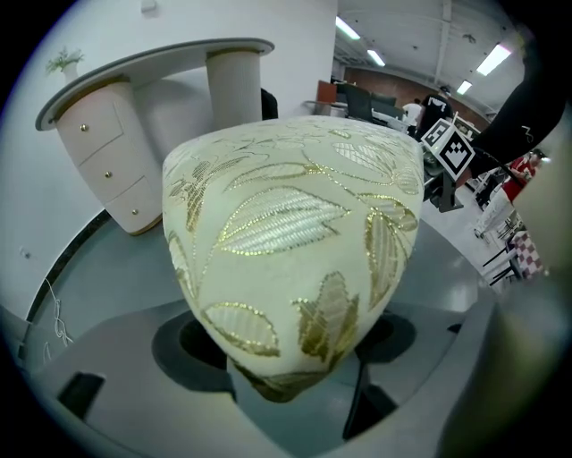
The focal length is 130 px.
[request] depth from camera for the spot at (357, 110)
(Unit: centimetres) Reply in plain English.
[reply] Depth: 113.5 centimeters.
[request] What depth would a depth sensor at the camera report for the spot at (282, 111)? (Unit: centimetres) Reply in plain English.
[reply] Depth: 121.8 centimeters.
[request] how far is it the spot at (357, 110) to the spot at (282, 111)
(Unit: centimetres) Reply in plain English.
[reply] Around 83.8 centimeters.
